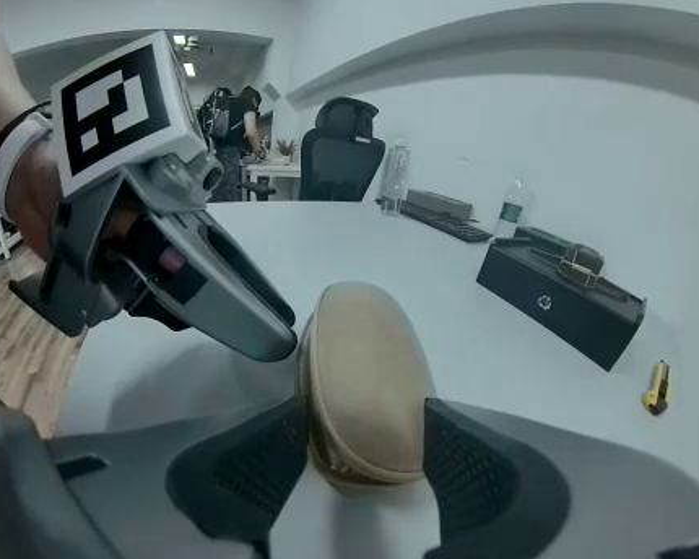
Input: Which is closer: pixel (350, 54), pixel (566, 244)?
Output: pixel (566, 244)
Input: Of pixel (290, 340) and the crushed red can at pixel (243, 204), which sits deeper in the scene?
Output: no crushed red can visible
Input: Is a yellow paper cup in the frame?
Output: no
